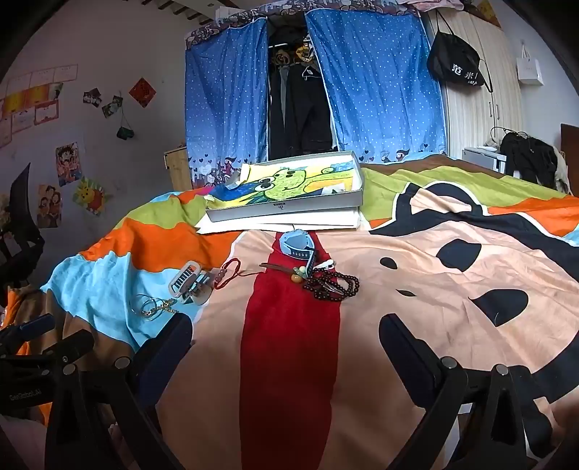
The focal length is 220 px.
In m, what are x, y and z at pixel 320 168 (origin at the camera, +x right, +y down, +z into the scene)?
(0.095, -0.229, 0.575)

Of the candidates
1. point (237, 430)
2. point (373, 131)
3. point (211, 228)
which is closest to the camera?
point (237, 430)

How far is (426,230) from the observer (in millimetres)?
379

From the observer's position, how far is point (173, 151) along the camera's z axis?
155.8 cm

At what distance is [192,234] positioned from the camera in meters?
0.46

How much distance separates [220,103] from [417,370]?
1.53 m

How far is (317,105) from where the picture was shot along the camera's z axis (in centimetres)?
108.5

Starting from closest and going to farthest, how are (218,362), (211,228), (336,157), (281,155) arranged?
(218,362)
(211,228)
(336,157)
(281,155)

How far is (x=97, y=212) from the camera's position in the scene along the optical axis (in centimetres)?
153.1

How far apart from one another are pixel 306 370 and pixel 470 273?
0.980 feet

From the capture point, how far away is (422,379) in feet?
0.20

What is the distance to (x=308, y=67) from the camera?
3.351 feet

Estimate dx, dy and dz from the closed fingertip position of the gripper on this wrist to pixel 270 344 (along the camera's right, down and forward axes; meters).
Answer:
(-0.017, 0.057, 0.082)

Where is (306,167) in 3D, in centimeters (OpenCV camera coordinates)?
(5.9, -24.0, 59.9)

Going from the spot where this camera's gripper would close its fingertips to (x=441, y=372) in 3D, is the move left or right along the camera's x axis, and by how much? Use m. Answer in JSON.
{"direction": "right", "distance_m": 0.055}

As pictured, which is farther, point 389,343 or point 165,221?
point 165,221

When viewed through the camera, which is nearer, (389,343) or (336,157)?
(389,343)

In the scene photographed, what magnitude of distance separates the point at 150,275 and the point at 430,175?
685 millimetres

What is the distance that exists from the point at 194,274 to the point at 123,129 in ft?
8.02

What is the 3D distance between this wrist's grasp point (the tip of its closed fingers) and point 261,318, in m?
0.12

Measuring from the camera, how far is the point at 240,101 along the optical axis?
109.5 cm

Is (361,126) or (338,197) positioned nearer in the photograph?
(338,197)

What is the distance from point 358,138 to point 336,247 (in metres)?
0.95

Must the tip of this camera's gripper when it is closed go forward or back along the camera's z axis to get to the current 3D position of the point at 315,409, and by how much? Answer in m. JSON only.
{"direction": "forward", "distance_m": 0.019}

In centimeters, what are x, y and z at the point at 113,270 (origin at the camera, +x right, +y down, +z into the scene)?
(-33.1, 3.6, 33.1)

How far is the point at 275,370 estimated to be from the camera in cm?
18.6

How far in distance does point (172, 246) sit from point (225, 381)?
1.174 ft
